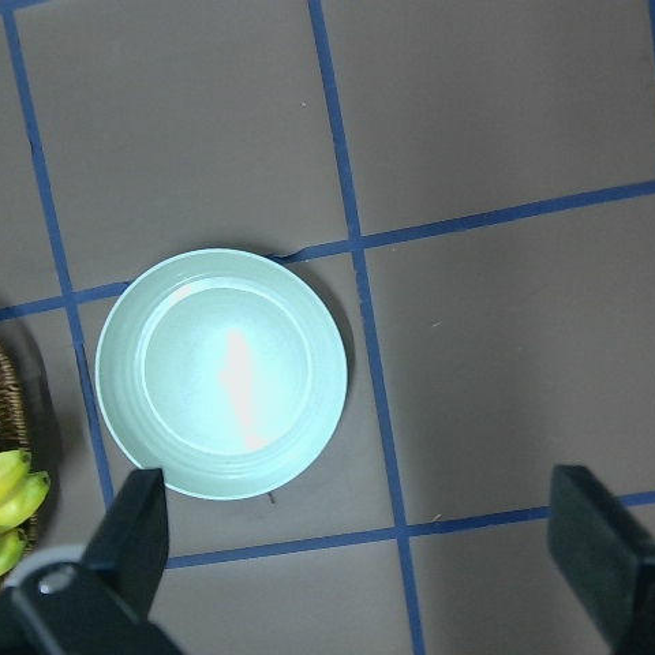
Sideways distance, fingertips to the plate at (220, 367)? [cm]
Answer:
Left 9.3 centimetres
If the hand keeps moving straight where it points, how far until the fingertips are level with the plate? [cm]
Answer:
Approximately 34.7 centimetres
